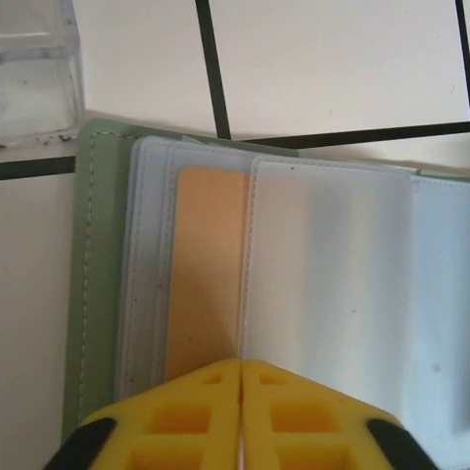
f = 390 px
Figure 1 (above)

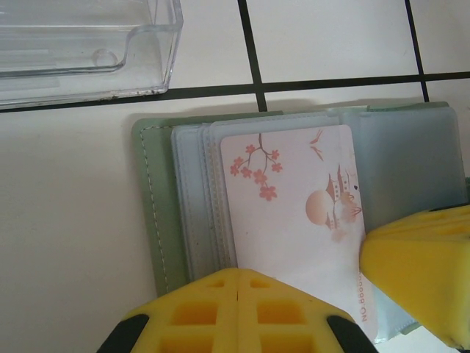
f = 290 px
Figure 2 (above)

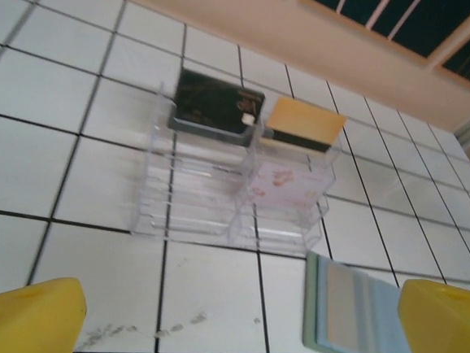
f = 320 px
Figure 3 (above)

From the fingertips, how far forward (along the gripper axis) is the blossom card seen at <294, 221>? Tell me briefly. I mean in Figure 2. Roughly 0.7 inches ahead of the tips.
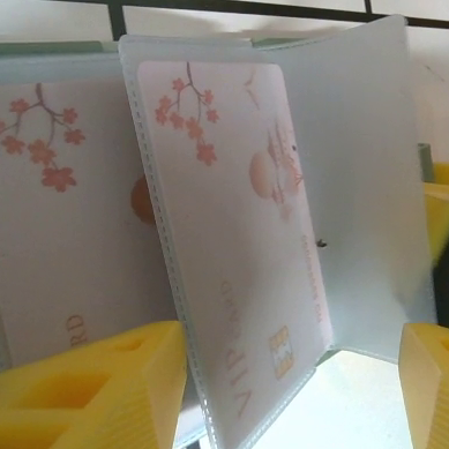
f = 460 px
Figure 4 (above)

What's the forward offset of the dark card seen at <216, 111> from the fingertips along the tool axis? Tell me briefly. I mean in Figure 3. Something like 8.9 inches.
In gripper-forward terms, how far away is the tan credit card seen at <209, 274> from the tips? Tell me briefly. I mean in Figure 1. Approx. 0.4 inches.
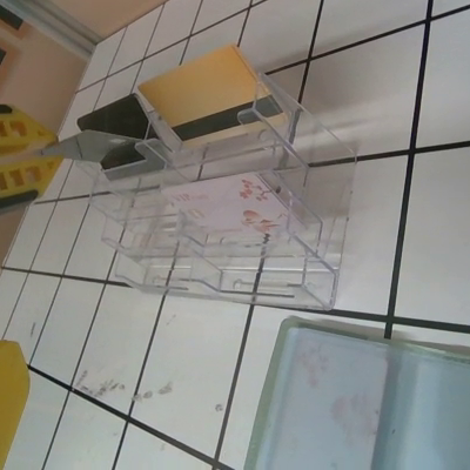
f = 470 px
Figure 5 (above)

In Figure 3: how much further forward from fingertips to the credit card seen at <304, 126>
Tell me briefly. About 10.2 inches, forward only.
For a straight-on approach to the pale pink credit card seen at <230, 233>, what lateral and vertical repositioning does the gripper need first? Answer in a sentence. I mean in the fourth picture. Move 0.6 inches to the left and 0.6 inches up to align with the pale pink credit card seen at <230, 233>.
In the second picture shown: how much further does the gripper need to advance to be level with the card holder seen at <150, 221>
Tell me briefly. Around 0.4 inches to go.
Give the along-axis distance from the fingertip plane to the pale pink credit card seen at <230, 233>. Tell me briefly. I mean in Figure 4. Around 0.8 inches to go.
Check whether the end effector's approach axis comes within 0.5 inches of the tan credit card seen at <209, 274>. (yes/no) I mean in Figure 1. no
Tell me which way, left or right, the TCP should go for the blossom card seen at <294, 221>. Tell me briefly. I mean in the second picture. The answer is right.
